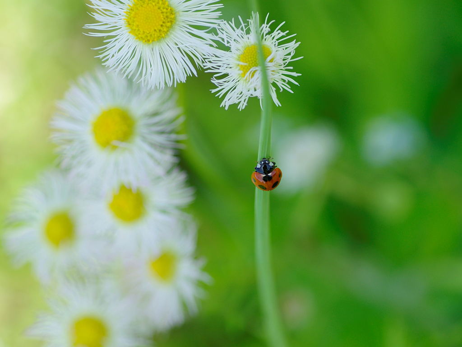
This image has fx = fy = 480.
the depth at the blurred white flower seen at <115, 130>? Round it.

9 cm

Check: the yellow pollen disc seen at <113, 127> nearer than 20 cm to camera?

Yes

Distance of point <272, 69> from the lens? Round it.

7 cm

